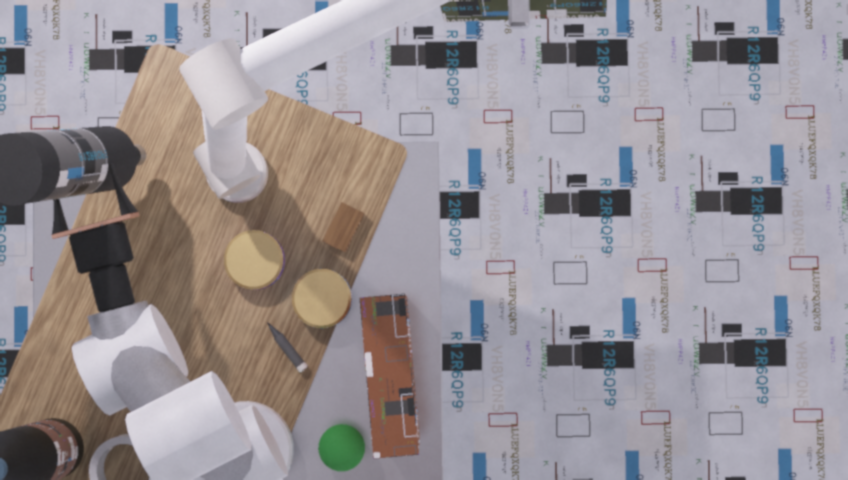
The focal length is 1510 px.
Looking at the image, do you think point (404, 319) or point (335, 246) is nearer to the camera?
point (404, 319)

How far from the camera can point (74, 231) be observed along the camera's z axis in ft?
6.513

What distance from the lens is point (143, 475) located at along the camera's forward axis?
217.8 cm

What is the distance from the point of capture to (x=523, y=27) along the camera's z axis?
1.828 meters

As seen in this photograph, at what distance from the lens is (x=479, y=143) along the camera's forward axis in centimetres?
286.3

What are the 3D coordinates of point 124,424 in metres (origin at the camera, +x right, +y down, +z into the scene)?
(-0.432, 0.266, 2.182)

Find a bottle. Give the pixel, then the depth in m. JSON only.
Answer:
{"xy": [64, 163], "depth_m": 1.872}

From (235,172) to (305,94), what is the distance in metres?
0.881

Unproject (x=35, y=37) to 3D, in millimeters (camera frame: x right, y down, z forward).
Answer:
(-737, -384, 2873)

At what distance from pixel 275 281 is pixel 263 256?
0.046m

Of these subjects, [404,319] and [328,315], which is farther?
[328,315]

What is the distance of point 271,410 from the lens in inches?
84.95

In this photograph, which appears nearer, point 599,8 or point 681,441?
point 599,8

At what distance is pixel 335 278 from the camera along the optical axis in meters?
2.158

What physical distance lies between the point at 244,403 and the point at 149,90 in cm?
47.6

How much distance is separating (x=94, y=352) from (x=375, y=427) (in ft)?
1.243

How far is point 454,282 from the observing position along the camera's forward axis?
2.849 metres

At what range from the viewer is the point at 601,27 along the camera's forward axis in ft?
9.430
